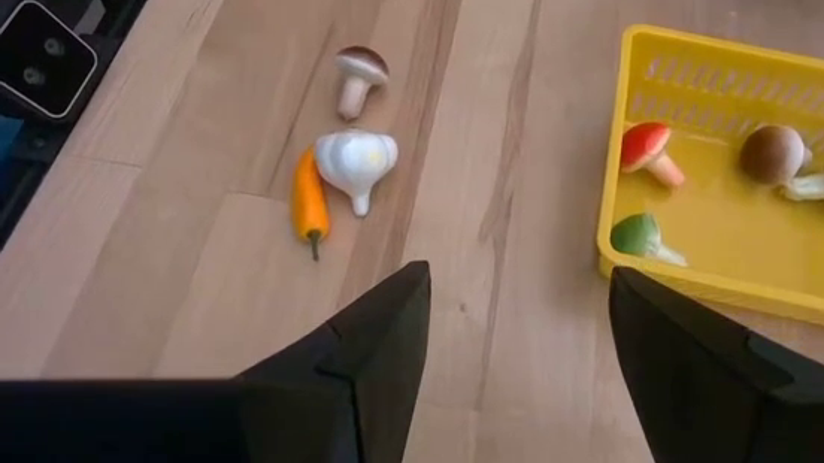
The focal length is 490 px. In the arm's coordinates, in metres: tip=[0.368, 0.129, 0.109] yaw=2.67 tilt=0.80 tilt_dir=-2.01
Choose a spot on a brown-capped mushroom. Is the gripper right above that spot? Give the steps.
Brown-capped mushroom: pixel (776, 154)
Going straight down, the gripper lands at: (510, 357)
Error right in the picture: about 0.127 m
Error up in the picture: about 0.088 m
Picture right, in the arm's axes = (cos(yaw), sin(yaw)) = (cos(2.67), sin(2.67)) = (-0.891, 0.454)
Picture up, in the arm's axes = (-sin(yaw), cos(yaw)) = (-0.454, -0.891)
Move = error right * picture right + error up * picture up = 0.127 * (-0.891, 0.454) + 0.088 * (-0.454, -0.891) = (-0.153, -0.021) m
Target = tip + move = (0.368, 0.129) + (-0.153, -0.021) = (0.215, 0.108) m
Length of the move = sqrt((-0.153)^2 + (-0.021)^2) = 0.154 m
Lined up (within 0.02 m)? 0.154 >= 0.02, so no
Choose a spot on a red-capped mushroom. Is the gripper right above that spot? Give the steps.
Red-capped mushroom: pixel (648, 148)
Going straight down, the gripper lands at: (510, 357)
Error right in the picture: about 0.065 m
Error up in the picture: about 0.090 m
Picture right, in the arm's axes = (cos(yaw), sin(yaw)) = (cos(2.67), sin(2.67)) = (-0.891, 0.454)
Picture up, in the arm's axes = (-sin(yaw), cos(yaw)) = (-0.454, -0.891)
Move = error right * picture right + error up * picture up = 0.065 * (-0.891, 0.454) + 0.090 * (-0.454, -0.891) = (-0.099, -0.051) m
Target = tip + move = (0.368, 0.129) + (-0.099, -0.051) = (0.269, 0.078) m
Length of the move = sqrt((-0.099)^2 + (-0.051)^2) = 0.111 m
Lined up (within 0.02 m)? 0.111 >= 0.02, so no
